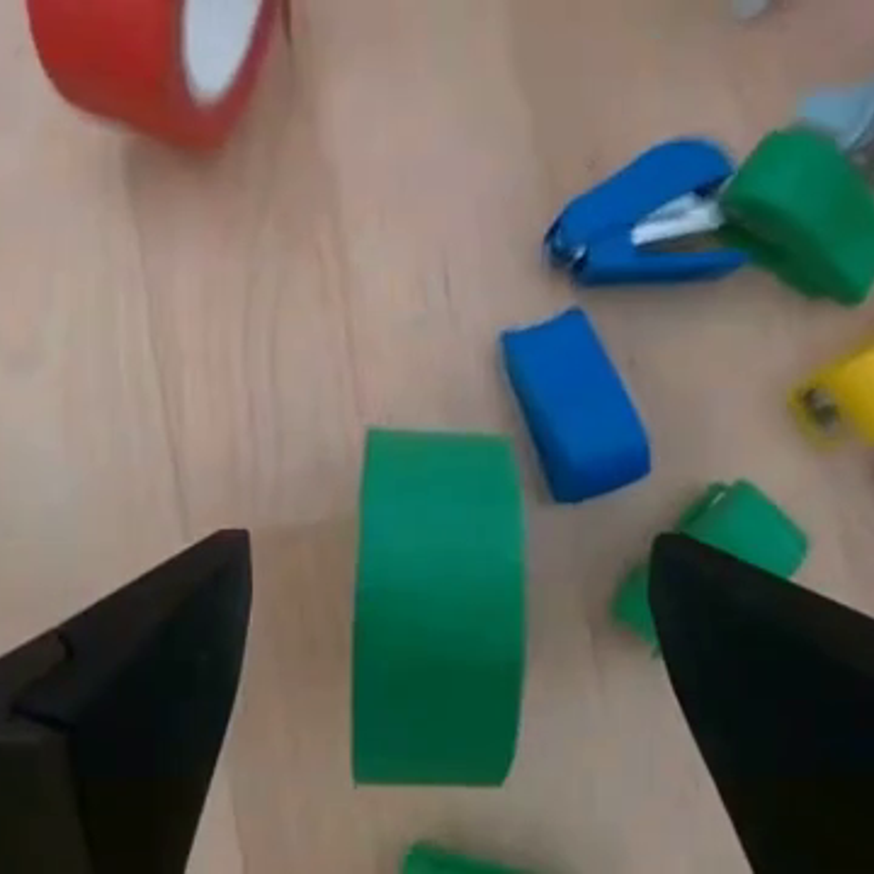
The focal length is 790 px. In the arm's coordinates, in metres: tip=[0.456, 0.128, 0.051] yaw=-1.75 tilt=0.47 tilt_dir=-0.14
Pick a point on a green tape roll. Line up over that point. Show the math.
Green tape roll: pixel (438, 637)
Going straight down, the gripper lands at: (460, 568)
Error right in the image ≈ -0.003 m
Error up in the image ≈ -0.010 m
Image right, in the arm's axes = (cos(yaw), sin(yaw)) = (cos(-1.75), sin(-1.75)) = (-0.178, -0.984)
Image up, in the arm's axes = (-sin(yaw), cos(yaw)) = (0.984, -0.178)
Move = error right × image right + error up × image up = -0.003 × (-0.178, -0.984) + (-0.010) × (0.984, -0.178) = (-0.009, 0.005) m
Target = tip + move = (0.456, 0.128) + (-0.009, 0.005) = (0.447, 0.133) m
Length of the move = √((-0.009)² + 0.005²) = 0.010 m
Already lined up (within 0.02 m)? 0.010 < 0.02, so yes
